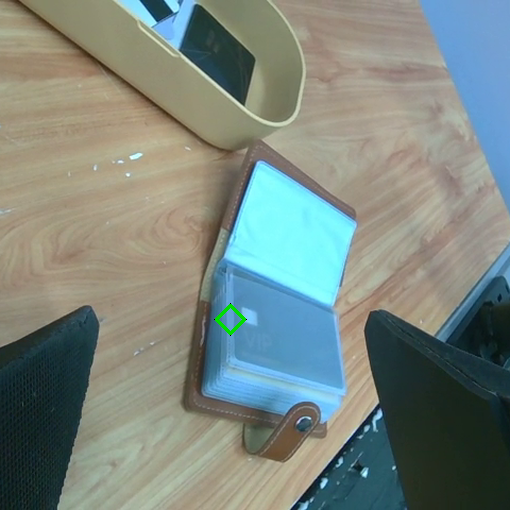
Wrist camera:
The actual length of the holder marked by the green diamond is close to 163 mm.
